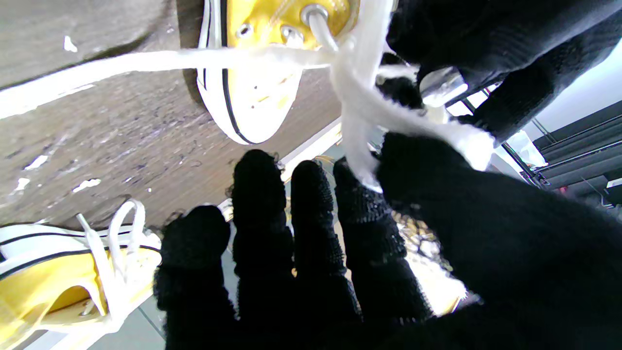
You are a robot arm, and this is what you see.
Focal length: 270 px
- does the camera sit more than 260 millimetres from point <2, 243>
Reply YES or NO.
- NO
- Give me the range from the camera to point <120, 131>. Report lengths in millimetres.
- 177 millimetres
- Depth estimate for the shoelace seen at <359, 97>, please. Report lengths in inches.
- 3.7 inches
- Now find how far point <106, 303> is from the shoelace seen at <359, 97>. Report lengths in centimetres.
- 24.8 centimetres
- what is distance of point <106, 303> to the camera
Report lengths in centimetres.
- 20.9 centimetres
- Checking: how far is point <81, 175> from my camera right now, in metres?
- 0.183 metres
